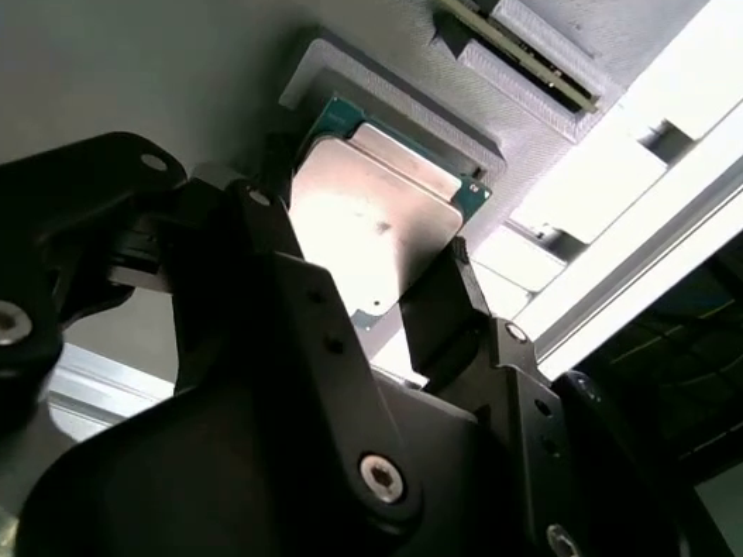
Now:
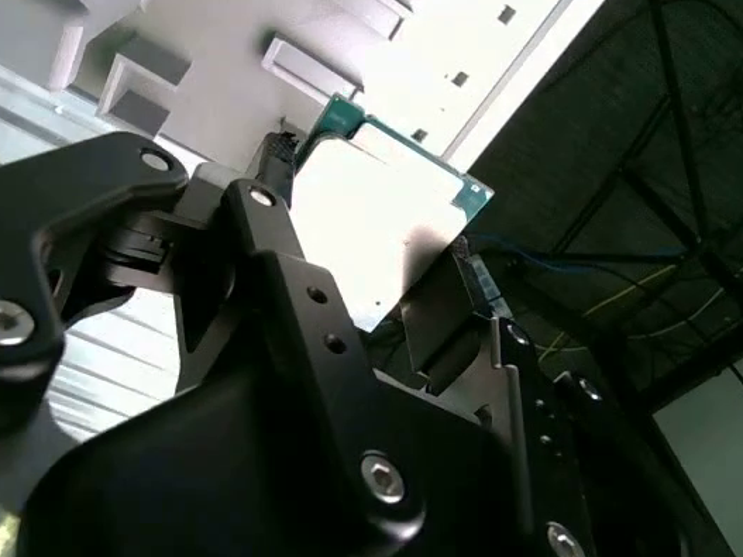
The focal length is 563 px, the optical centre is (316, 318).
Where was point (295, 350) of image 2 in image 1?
on the gripper
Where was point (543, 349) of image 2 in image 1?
hidden
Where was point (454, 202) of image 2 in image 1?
moved
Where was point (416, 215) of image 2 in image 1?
moved
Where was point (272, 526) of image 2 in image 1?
on the gripper
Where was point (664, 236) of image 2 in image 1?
[702, 282]
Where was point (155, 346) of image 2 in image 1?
out of view
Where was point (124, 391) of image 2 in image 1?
out of view
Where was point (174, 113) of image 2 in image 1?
hidden
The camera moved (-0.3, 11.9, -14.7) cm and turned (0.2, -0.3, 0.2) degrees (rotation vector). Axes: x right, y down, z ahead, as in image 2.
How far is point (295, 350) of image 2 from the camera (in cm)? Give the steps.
Same point in image 1: it moves with the camera, so can't triangulate
Depth ≈ 7.9 cm
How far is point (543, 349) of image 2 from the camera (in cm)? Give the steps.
Same point in image 1: hidden, so can't triangulate
Depth ≈ 151.7 cm
